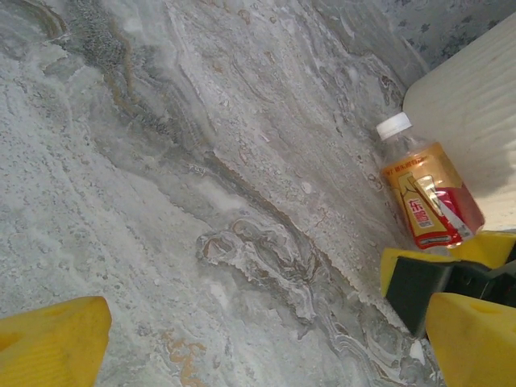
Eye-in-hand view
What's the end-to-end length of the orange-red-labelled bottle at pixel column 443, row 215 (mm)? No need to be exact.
~144 mm

